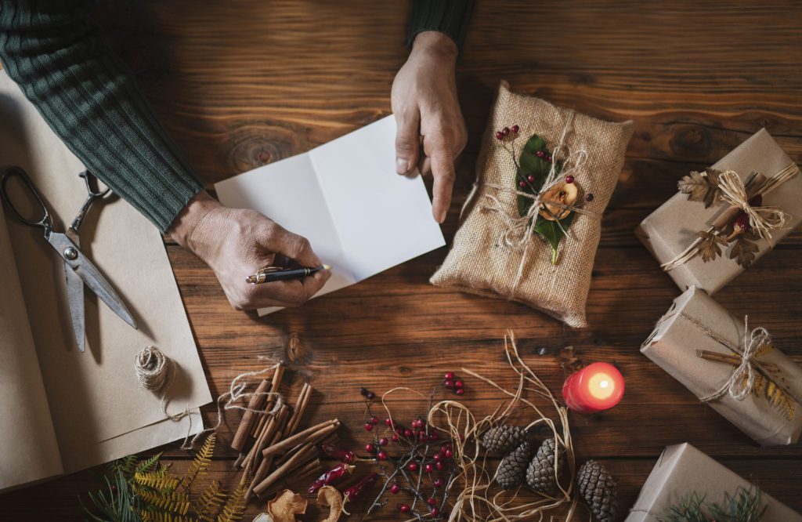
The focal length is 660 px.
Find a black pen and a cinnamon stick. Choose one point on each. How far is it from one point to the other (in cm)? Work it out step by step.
Black pen: pixel (282, 273), depth ≈ 64.9 cm
Cinnamon stick: pixel (733, 360), depth ≈ 66.4 cm
Gap in the image plane ≈ 45.9 cm
Depth gap = 66.4 − 64.9 = 1.5 cm
Straight-line distance = √(gap in the image plane² + depth gap²) = √(45.9² + 1.5²) = 45.9 cm
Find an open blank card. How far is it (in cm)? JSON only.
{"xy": [343, 204], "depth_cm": 72.3}
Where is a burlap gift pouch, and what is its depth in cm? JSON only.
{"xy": [536, 206], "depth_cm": 67.5}
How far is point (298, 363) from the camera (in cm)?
71.8
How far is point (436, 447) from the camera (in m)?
0.704
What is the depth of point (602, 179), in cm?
69.2
